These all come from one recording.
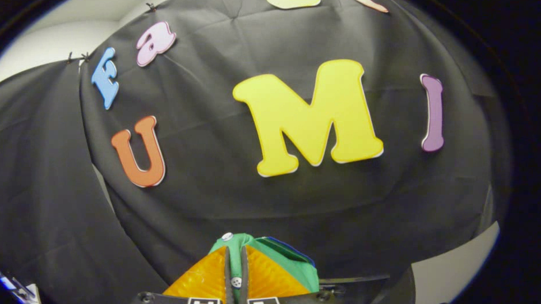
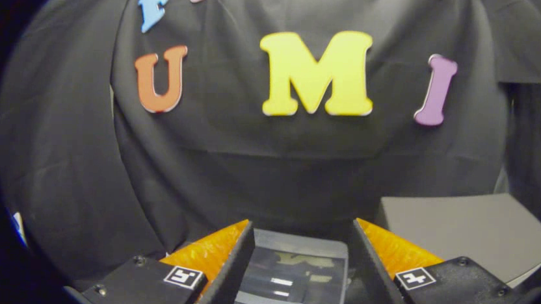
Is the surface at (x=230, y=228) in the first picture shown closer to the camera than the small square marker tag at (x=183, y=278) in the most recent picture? no
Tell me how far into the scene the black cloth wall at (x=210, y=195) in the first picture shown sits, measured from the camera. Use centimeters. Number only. 57.8
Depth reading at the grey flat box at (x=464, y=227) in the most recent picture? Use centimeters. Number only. 21.0
